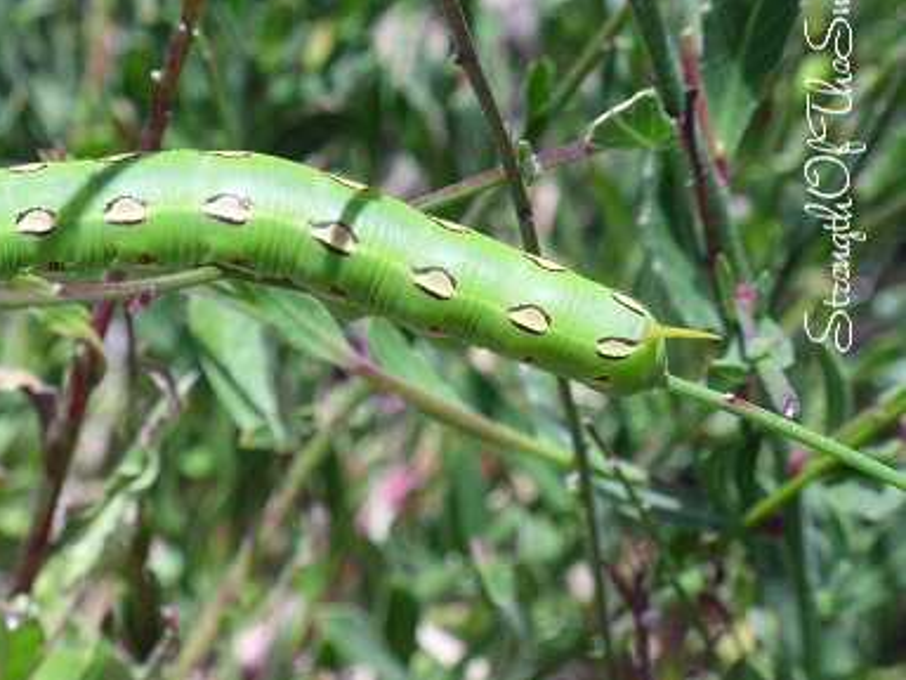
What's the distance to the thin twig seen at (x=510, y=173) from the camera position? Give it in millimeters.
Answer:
About 184 mm
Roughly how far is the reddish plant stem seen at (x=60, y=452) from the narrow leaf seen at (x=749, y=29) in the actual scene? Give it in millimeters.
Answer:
About 73 mm
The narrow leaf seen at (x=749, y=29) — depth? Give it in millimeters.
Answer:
About 207 mm
